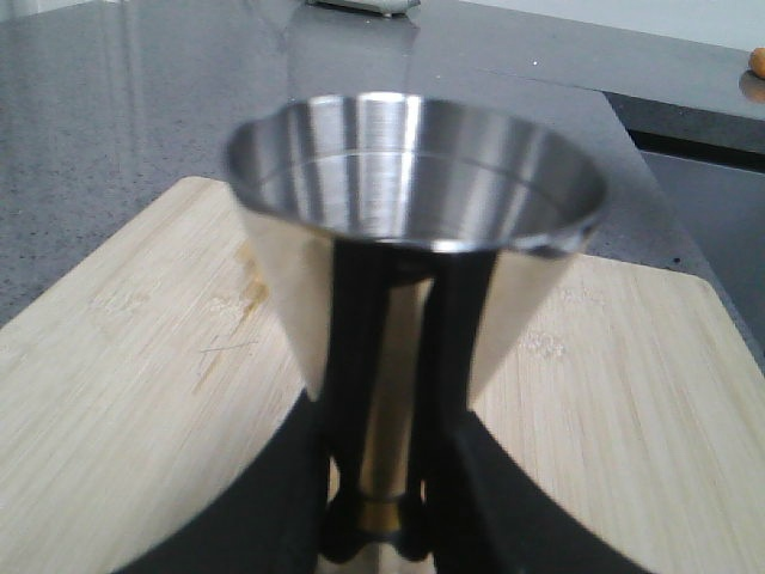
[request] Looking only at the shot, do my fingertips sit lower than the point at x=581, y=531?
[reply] No.
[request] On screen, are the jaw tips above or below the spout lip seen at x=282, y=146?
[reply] In the picture, the jaw tips are below the spout lip seen at x=282, y=146.
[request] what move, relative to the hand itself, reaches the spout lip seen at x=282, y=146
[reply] The arm brings its fingertips to the spout lip seen at x=282, y=146 by translating the gripper 1.4 centimetres left, 5.7 centimetres up and 1.0 centimetres back.
